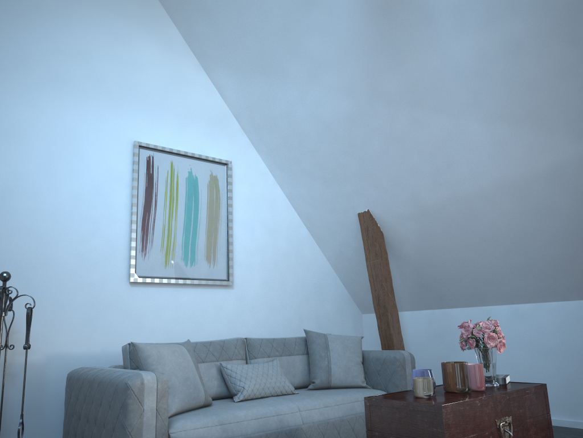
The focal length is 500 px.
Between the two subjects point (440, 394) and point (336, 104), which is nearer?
point (440, 394)

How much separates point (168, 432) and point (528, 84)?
3.03 m

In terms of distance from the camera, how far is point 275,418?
3.21 meters

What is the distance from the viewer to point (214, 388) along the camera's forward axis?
355 cm

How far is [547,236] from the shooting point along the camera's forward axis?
378 cm

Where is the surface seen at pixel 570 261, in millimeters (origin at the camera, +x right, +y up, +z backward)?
(2093, -318, -3784)

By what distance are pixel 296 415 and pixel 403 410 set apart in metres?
1.31

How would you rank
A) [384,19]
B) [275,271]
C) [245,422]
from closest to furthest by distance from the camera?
[245,422], [384,19], [275,271]

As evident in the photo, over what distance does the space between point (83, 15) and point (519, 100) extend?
137 inches

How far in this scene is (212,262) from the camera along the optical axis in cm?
451

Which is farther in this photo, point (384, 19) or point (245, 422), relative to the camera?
point (384, 19)

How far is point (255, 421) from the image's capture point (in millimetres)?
3109

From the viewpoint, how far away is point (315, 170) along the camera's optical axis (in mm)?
4792

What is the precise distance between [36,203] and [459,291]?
3.60 metres

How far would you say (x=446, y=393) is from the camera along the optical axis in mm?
2366

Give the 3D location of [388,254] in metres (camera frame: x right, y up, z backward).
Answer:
(0.94, -0.34, -4.87)

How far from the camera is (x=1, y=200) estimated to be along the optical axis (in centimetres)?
356

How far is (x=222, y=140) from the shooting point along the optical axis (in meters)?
4.89

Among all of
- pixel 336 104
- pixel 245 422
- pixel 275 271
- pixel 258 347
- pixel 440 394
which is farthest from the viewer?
pixel 275 271

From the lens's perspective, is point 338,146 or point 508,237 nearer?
point 508,237

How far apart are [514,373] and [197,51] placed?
4053mm

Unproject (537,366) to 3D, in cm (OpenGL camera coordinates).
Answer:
(201, -120, -412)

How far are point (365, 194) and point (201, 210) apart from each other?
1.49 m
